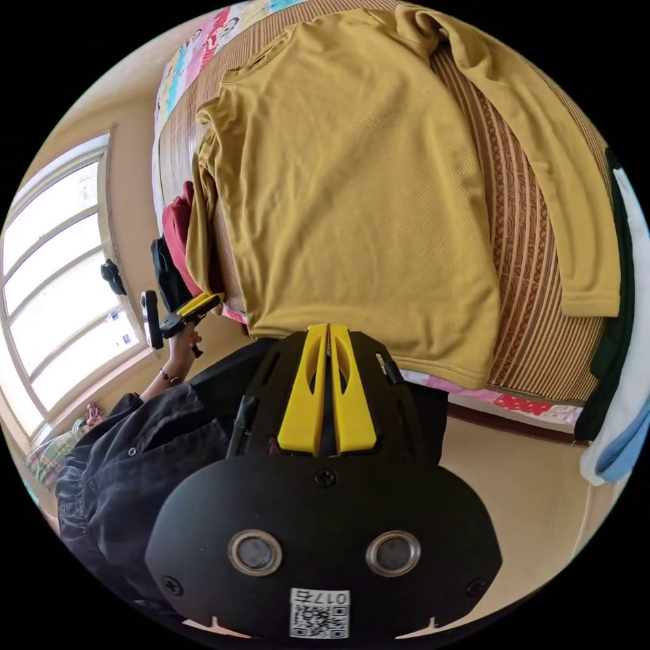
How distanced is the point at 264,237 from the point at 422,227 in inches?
11.66

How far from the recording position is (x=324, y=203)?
0.257m

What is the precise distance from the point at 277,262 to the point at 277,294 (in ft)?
0.247

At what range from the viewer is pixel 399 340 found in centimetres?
28.5

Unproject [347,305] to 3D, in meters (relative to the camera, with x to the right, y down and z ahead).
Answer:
(0.045, -0.045, 0.326)

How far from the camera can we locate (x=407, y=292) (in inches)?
10.06

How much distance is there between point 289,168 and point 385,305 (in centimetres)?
28.4

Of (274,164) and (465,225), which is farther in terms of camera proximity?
(274,164)

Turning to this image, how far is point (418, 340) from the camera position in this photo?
0.268 metres

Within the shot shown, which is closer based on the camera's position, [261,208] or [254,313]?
[261,208]

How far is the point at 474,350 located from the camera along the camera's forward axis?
0.684ft

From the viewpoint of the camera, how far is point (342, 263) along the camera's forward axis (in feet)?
0.970

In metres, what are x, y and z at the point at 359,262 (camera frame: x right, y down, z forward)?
(0.059, -0.106, 0.280)

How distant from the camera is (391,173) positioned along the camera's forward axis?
187mm

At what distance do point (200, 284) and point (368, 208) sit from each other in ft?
1.566

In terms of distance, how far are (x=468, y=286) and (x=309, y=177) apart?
28.3 centimetres

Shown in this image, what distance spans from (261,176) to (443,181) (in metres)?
0.317

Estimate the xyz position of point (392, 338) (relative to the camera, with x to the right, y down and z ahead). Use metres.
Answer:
(0.114, 0.013, 0.291)

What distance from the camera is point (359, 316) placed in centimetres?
31.7

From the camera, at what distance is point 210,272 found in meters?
0.551

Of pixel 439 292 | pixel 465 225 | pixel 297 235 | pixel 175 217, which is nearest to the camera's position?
pixel 465 225

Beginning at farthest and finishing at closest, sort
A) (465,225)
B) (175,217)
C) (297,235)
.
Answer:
(175,217) → (297,235) → (465,225)

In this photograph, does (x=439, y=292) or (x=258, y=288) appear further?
(x=258, y=288)
